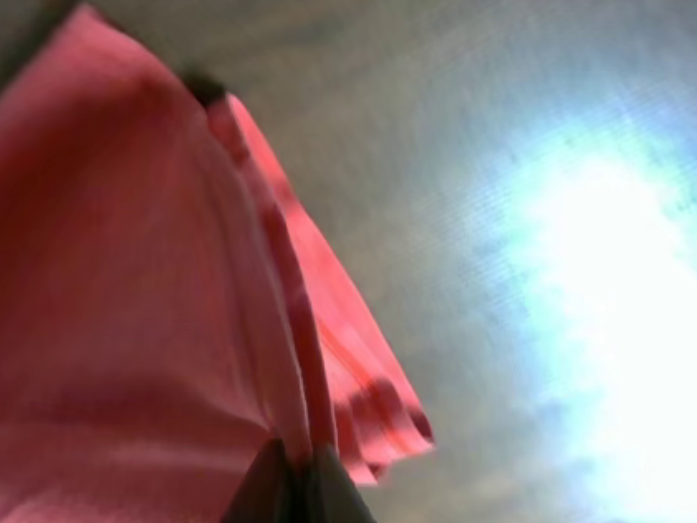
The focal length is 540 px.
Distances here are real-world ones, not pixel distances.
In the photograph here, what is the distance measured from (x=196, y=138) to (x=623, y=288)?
18.4 centimetres

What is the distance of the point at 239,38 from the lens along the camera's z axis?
0.587 feet

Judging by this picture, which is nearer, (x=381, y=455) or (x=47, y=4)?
(x=47, y=4)

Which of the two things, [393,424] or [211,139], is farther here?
[393,424]

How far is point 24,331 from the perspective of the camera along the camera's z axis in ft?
0.674

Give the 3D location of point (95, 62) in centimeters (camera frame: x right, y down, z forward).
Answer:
(-8.6, -6.8, 17.4)

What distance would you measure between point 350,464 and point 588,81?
0.178m

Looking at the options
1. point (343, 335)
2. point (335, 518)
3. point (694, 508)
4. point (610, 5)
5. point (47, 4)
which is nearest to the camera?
point (335, 518)

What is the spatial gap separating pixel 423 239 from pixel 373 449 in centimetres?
9.6

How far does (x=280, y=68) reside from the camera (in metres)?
0.184

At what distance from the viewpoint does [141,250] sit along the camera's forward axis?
0.197m

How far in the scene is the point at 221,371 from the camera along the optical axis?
204 mm

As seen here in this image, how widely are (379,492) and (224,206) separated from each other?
0.569ft

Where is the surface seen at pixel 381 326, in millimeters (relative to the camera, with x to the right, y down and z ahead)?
(14, 28, 233)

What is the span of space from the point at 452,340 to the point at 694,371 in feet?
0.379

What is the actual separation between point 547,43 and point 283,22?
9.0 centimetres

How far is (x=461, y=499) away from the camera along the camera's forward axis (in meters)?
0.283

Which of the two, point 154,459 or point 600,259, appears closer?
point 154,459

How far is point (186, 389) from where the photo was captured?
206 millimetres

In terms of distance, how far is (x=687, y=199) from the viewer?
222mm

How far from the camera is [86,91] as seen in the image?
179 mm

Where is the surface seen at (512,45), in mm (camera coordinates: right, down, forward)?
(55, -74, 190)

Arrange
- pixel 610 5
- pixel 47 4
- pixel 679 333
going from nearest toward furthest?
pixel 47 4 < pixel 610 5 < pixel 679 333
